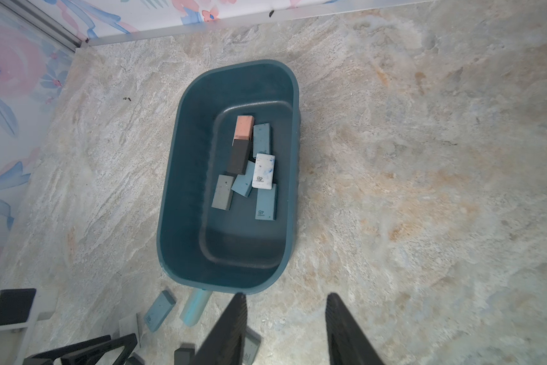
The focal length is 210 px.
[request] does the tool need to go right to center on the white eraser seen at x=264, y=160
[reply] no
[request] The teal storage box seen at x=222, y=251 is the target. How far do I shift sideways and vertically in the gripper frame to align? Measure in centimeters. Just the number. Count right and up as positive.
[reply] -9.0, -11.8
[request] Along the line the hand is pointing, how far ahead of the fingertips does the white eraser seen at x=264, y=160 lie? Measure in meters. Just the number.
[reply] 0.202
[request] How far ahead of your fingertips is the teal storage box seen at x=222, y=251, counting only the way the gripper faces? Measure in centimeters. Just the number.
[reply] 15.7
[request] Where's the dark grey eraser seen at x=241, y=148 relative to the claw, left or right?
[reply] left
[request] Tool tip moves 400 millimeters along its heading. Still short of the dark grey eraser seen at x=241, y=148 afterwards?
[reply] no
